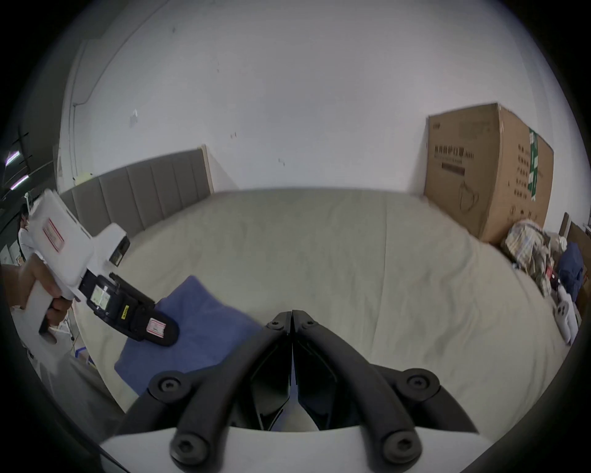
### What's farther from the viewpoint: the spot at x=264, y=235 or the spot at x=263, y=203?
The spot at x=263, y=203.

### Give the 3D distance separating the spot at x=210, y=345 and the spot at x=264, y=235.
33.9 cm.

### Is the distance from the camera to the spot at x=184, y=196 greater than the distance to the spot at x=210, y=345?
Yes.

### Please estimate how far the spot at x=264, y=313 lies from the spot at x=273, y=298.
3.7 cm.

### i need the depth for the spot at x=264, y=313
26.9 cm.

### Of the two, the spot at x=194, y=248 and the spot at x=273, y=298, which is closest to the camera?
The spot at x=273, y=298.

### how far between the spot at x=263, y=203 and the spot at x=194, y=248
39.9 cm.

